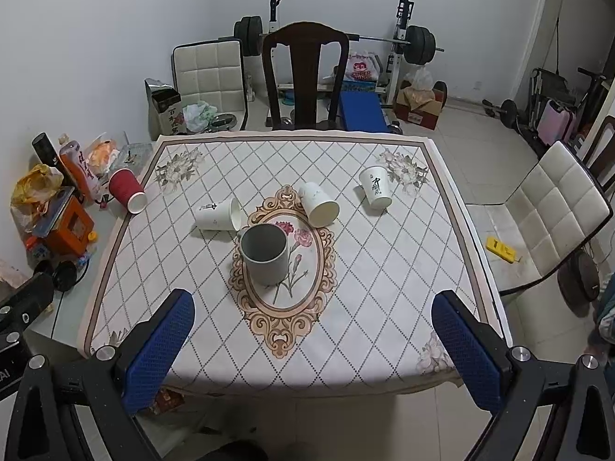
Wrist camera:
From the camera's view, which of the two is not the rightmost: the mug @ (x=264, y=249) or the red cup @ (x=124, y=186)?
the red cup
Would a right-to-left scan of this photo reach the red cup @ (x=124, y=186) before the white paper cup @ (x=320, y=207)?
no
